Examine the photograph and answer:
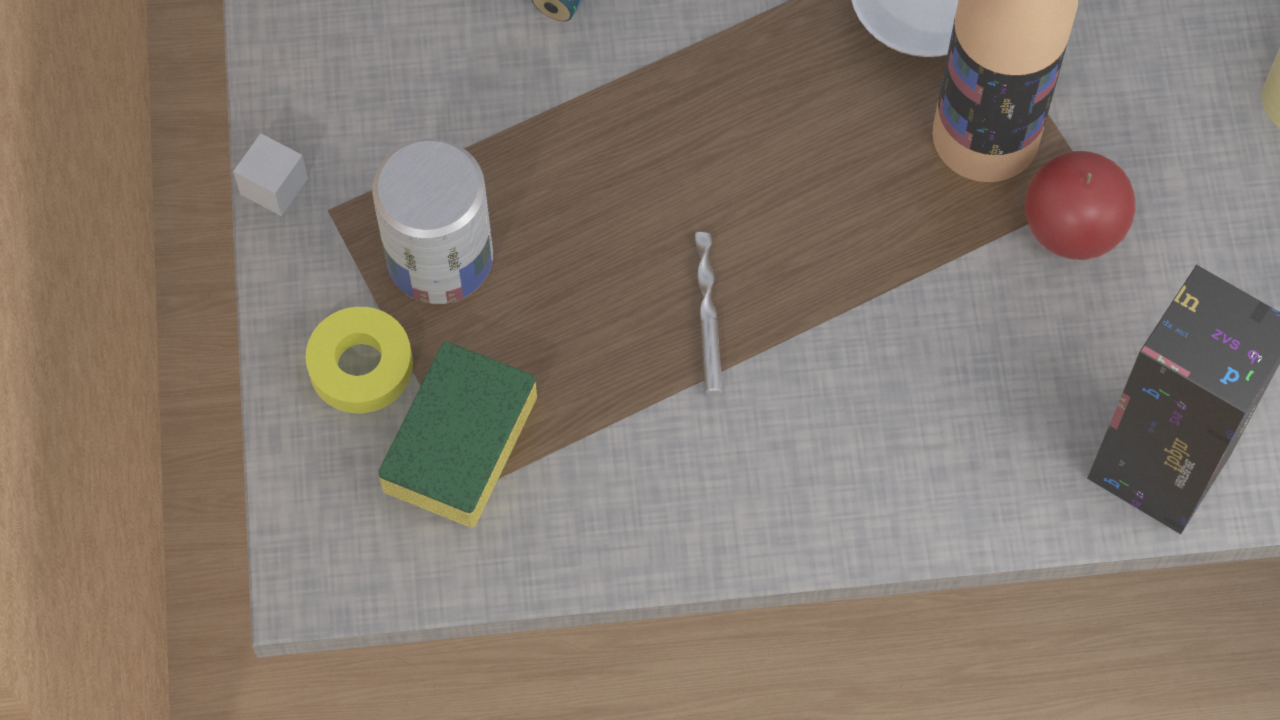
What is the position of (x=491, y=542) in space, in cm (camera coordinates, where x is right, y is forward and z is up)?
(-9.9, 177.1, -12.1)

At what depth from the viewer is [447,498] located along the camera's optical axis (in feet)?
5.73

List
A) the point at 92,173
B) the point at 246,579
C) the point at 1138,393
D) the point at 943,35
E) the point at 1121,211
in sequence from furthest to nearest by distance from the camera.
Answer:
the point at 246,579, the point at 92,173, the point at 943,35, the point at 1121,211, the point at 1138,393

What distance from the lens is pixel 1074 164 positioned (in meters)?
1.81

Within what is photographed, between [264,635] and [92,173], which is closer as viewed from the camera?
[264,635]

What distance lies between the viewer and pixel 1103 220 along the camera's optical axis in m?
1.80

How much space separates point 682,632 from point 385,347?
73.6 cm

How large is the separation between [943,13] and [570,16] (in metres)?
0.27

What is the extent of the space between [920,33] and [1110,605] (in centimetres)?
75.5

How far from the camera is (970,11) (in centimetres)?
171.2

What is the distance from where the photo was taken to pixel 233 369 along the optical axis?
2.57m

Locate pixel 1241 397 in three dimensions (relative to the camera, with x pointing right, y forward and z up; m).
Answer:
(0.357, 1.582, -0.022)

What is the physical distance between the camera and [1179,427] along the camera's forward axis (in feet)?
5.40

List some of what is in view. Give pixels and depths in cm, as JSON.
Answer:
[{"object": "cube", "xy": [270, 174], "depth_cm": 184.4}]

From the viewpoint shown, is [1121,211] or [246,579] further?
[246,579]

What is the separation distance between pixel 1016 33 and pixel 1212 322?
234 millimetres

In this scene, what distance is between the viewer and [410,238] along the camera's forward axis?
1.75 meters

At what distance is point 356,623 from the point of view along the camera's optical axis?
1.75 m
